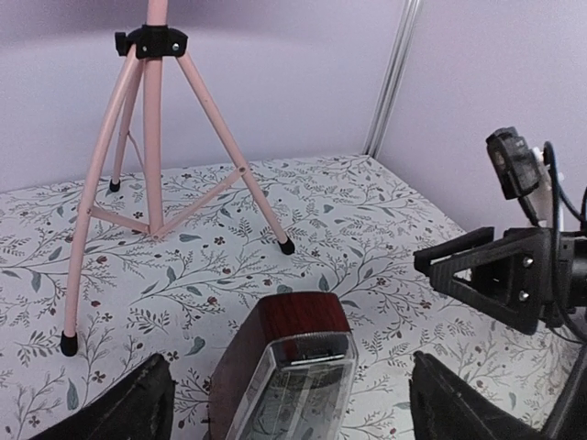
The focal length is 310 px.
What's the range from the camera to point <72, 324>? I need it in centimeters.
24.5 centimeters
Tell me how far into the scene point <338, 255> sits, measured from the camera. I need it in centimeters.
47.0 centimeters
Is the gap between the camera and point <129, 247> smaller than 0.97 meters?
yes
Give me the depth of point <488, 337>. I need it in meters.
0.372 meters
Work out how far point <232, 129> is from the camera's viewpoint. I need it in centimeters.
62.2 centimeters
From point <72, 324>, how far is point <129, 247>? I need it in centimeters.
16.5 centimeters
